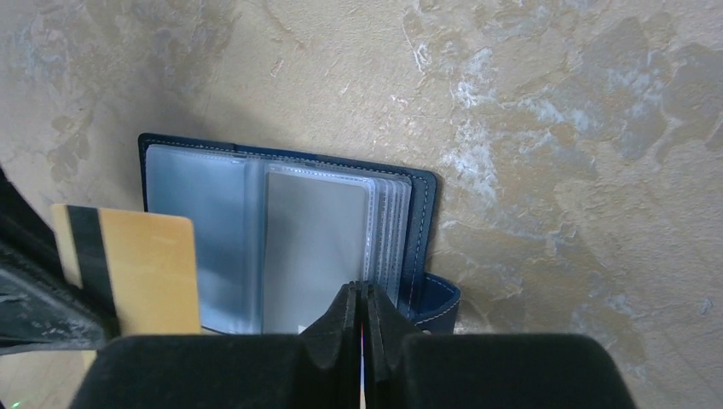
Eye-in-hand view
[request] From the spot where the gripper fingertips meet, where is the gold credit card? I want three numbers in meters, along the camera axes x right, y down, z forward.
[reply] (-0.092, -0.010, -0.006)
